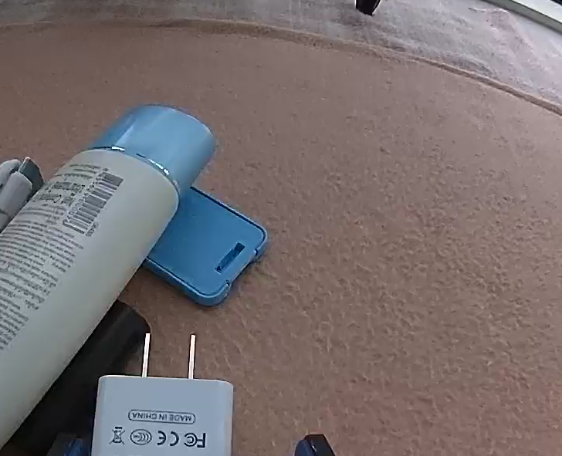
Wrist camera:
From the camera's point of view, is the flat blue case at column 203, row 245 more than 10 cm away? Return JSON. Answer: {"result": true}
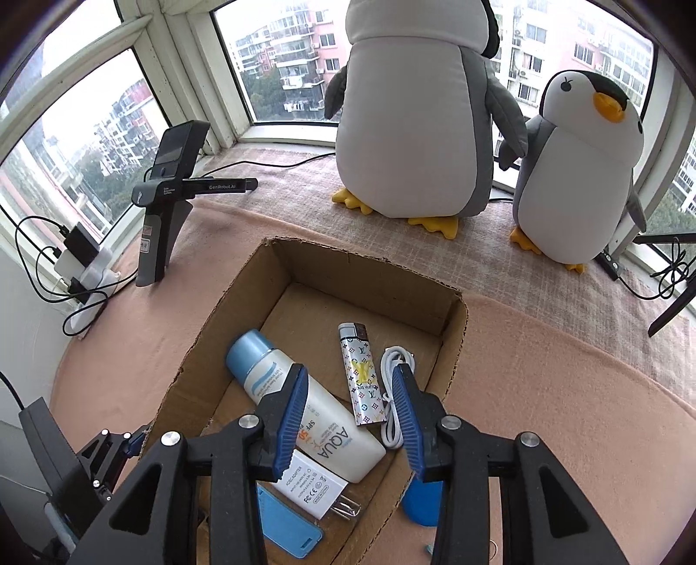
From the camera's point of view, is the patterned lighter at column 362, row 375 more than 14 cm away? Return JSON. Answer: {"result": true}
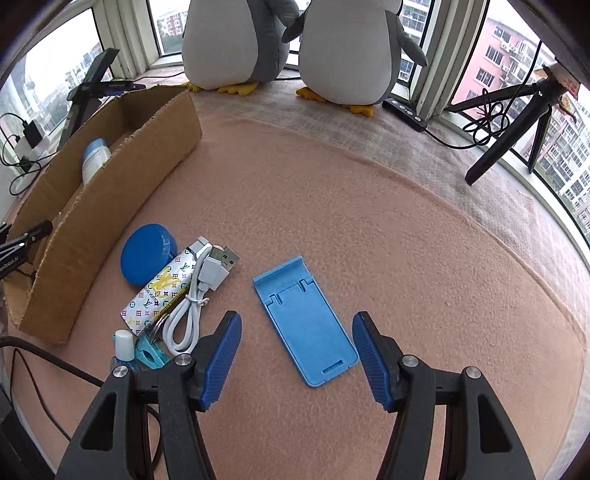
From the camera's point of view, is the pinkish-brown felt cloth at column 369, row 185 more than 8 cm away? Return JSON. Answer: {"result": true}
